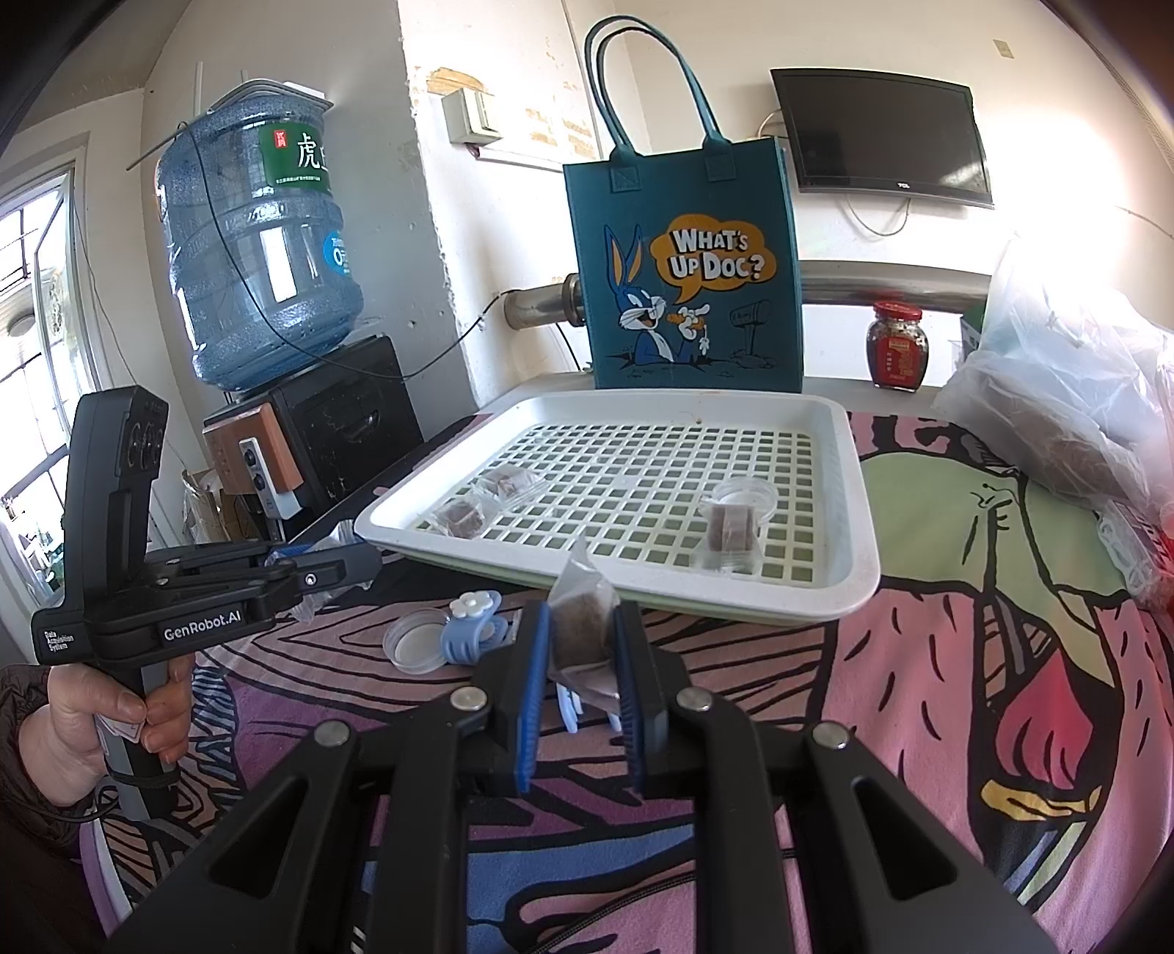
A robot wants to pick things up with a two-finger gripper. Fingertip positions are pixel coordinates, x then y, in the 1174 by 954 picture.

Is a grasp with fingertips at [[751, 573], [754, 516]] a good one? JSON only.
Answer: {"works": false, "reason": "blocked"}

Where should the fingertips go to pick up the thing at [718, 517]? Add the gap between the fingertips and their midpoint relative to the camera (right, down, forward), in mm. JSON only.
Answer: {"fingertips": [[690, 542], [773, 534]], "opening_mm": 47, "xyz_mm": [83, 23, 236]}

